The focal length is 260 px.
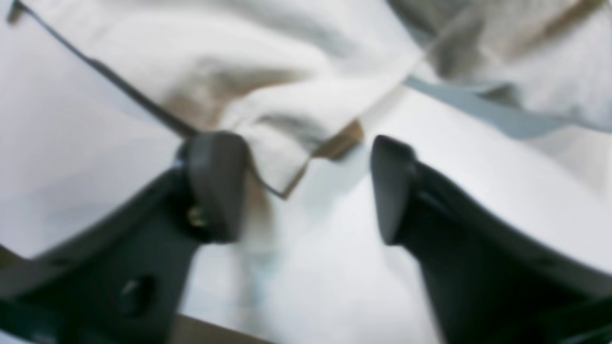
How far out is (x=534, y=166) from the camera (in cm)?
11.0

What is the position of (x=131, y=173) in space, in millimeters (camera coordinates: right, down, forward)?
(-73, 1, 108)

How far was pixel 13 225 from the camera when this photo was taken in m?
0.111

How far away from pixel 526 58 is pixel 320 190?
0.091 metres

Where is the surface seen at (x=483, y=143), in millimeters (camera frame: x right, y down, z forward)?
(73, -12, 107)

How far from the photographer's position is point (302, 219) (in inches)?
4.37

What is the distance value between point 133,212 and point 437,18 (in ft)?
0.384

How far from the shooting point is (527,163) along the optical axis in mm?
109

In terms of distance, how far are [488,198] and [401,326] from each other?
0.235 ft

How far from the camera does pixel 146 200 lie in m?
0.070

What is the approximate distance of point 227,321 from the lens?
0.121 meters

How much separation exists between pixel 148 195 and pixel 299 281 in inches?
2.92

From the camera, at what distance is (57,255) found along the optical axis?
5.2 centimetres

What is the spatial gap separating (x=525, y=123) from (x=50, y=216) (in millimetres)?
201

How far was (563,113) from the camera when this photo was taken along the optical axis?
10.0 centimetres

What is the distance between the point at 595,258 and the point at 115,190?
21.9 cm

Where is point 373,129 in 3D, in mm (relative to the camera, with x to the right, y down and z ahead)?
(26, -17, 102)

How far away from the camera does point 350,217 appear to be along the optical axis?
0.366 ft

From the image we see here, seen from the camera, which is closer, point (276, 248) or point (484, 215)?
point (484, 215)

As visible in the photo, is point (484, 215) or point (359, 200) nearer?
point (484, 215)
